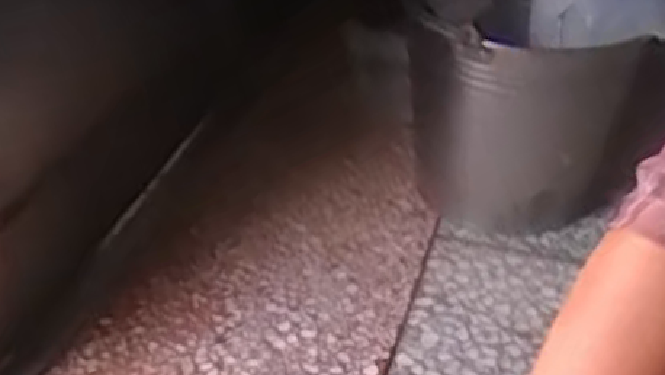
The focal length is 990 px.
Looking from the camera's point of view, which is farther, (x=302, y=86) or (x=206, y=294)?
(x=302, y=86)

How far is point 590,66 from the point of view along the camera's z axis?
3.741 feet

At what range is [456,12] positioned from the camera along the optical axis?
1330 millimetres

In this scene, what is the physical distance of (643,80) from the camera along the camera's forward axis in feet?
3.878

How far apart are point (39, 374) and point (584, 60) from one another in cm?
69.4

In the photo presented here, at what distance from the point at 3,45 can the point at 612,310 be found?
1174mm

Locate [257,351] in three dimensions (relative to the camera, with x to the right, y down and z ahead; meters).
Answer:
(-0.082, 0.180, 1.089)

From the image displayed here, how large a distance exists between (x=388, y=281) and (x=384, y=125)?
1.284ft

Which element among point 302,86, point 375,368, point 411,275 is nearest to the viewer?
point 375,368

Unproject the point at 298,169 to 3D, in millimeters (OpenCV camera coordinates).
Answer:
(-52, -27, 1490)

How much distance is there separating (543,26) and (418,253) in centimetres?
33.5

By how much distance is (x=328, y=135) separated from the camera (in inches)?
59.21

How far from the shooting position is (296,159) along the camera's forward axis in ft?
4.865

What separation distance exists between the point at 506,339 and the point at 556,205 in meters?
0.211

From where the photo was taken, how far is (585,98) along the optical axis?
1.159 m

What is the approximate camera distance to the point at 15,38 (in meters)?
1.393

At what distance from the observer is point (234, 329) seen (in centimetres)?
111.5

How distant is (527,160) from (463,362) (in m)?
0.267

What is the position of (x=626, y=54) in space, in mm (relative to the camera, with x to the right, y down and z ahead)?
(339, -153, 1149)

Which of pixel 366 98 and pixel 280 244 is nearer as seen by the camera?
pixel 280 244

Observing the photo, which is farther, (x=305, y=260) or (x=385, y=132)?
(x=385, y=132)

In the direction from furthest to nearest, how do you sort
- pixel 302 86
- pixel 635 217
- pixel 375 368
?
pixel 302 86, pixel 375 368, pixel 635 217

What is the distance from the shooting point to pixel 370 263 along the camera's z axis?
122.7 cm
